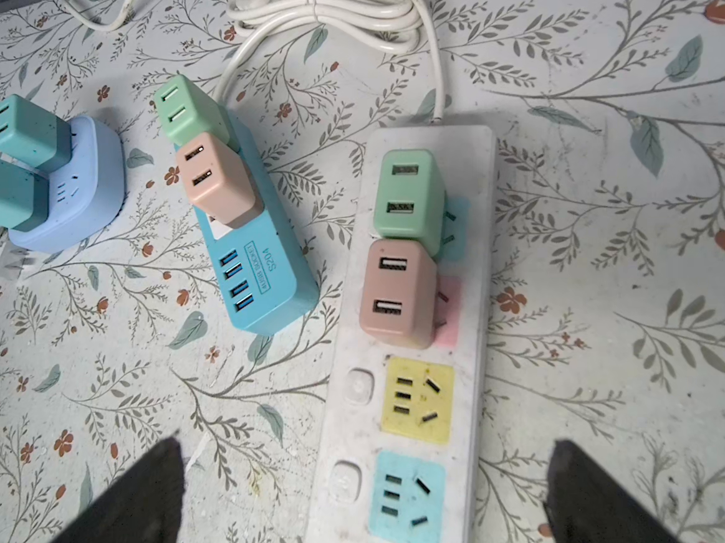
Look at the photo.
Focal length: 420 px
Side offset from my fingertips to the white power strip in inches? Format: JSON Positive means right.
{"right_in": 2.2}
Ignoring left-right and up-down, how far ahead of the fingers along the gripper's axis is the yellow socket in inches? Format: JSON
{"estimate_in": 3.4}
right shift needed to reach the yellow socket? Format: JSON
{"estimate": true}
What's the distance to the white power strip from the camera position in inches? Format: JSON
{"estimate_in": 8.1}
